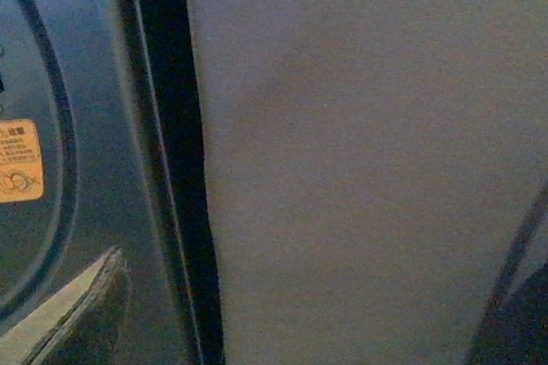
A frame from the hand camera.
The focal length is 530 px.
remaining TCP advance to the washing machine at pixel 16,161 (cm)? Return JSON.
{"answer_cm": 20.1}
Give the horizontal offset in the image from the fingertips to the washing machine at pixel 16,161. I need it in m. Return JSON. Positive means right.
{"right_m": -0.180}
